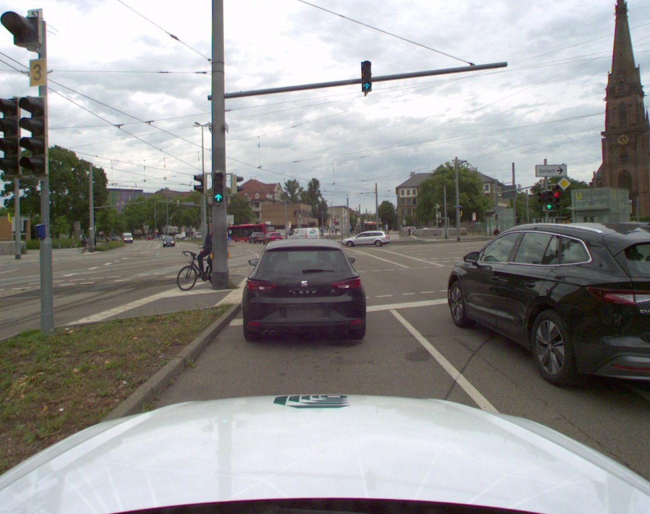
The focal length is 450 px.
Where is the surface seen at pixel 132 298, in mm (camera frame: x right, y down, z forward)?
(-4742, 1004, 11012)

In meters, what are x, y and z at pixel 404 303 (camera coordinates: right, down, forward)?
(1.68, 0.95, 9.80)

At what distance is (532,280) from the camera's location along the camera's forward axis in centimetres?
501

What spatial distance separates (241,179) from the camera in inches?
490

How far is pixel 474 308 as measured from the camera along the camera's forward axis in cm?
661

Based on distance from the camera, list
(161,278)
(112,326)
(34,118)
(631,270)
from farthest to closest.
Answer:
(161,278) → (112,326) → (34,118) → (631,270)

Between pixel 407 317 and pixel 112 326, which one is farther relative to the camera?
pixel 407 317

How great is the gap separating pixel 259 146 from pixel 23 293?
16.9 metres

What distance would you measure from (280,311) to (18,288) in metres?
12.9

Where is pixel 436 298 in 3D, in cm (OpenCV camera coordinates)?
(255, 89, 1057)

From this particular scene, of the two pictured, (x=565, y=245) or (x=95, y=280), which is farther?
(x=95, y=280)

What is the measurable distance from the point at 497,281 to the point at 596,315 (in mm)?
1898

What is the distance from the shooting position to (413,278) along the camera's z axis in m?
15.1

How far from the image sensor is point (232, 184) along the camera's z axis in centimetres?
1231

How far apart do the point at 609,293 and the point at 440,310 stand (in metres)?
5.04

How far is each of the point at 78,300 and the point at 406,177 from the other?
28.0m

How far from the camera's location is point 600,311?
3958mm

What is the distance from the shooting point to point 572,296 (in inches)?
168

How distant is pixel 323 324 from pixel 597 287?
3.05m

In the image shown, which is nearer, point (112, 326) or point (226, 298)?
point (112, 326)

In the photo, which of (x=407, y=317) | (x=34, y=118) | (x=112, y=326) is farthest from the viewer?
(x=407, y=317)

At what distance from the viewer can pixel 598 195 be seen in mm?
35654

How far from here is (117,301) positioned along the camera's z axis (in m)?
10.7
